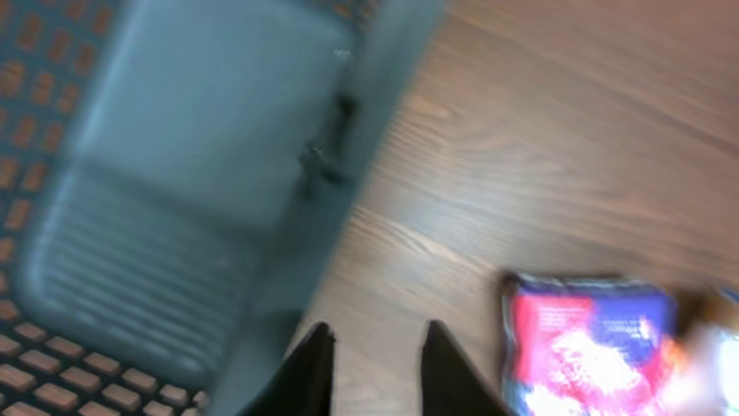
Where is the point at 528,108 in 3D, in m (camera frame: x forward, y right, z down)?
(0.369, 0.155, -0.100)

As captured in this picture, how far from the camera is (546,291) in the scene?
0.326 meters

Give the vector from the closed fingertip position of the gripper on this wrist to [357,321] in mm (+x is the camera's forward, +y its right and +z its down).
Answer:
(279, -13, 79)

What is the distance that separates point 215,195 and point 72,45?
0.520ft

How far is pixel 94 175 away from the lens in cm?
34.5

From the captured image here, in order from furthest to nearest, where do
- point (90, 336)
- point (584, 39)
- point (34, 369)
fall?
point (584, 39)
point (90, 336)
point (34, 369)

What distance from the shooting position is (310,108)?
1.130 feet

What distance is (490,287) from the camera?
0.373 m

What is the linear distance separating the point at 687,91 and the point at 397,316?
36.4 centimetres

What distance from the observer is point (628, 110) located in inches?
14.53

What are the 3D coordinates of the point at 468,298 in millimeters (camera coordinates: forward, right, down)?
(373, 96, 89)

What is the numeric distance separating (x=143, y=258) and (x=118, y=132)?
119 mm

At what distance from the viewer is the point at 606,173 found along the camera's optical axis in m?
0.370

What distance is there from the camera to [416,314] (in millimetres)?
374

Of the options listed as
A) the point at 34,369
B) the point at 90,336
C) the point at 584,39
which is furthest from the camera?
the point at 584,39

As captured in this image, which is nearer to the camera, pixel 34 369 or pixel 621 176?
pixel 34 369

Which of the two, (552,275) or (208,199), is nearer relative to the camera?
(208,199)

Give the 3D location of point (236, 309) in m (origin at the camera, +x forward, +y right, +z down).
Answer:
(0.349, -0.126, 0.093)

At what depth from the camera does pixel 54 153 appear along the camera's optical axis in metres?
0.316

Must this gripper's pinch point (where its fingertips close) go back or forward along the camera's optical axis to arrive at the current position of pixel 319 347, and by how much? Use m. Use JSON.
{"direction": "back", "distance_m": 0.019}

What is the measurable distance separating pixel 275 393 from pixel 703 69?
19.34 inches

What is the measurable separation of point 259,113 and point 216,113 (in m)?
0.040

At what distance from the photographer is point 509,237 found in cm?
37.2

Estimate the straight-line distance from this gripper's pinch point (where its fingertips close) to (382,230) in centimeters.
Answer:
27.7

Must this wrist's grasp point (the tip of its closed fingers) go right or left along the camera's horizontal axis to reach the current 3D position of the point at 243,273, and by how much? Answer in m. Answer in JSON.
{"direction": "left", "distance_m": 0.119}

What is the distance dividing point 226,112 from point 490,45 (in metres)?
0.262

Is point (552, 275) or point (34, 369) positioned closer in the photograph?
point (34, 369)
